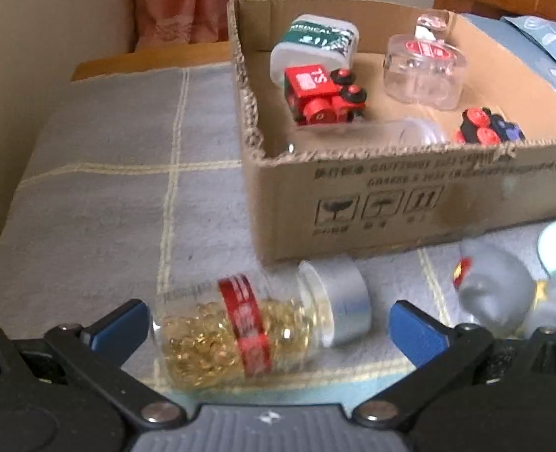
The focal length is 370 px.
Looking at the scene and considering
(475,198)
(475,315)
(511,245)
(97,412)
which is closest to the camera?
(97,412)

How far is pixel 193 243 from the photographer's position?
0.211 meters

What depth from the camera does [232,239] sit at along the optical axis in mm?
214

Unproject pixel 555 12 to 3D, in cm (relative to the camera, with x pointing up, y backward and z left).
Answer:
(74.4, -86.7, -99.8)

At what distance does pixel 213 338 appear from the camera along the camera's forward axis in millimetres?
144

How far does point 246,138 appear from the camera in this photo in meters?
0.153

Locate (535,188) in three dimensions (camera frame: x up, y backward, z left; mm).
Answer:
(22, -192, -164)

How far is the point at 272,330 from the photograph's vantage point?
0.148m

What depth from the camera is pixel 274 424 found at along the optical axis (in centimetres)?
5.6

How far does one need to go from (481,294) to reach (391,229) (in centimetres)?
6.1

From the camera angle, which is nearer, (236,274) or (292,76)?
(236,274)

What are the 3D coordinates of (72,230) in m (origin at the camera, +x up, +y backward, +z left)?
(-0.004, -0.208, 0.130)

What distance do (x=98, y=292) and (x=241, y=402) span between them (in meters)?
0.098

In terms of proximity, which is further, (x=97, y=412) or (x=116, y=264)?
(x=116, y=264)

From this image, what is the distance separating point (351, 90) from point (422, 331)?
174 mm

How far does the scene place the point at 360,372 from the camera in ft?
0.556

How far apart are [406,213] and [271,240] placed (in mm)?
72

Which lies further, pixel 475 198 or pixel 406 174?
pixel 475 198

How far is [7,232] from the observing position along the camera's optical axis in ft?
0.663

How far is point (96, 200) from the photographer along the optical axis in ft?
0.737

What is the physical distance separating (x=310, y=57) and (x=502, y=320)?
0.220 m

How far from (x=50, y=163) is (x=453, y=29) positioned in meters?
0.419

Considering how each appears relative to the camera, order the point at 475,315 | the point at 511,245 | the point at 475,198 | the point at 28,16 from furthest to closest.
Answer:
the point at 28,16 > the point at 511,245 > the point at 475,198 > the point at 475,315
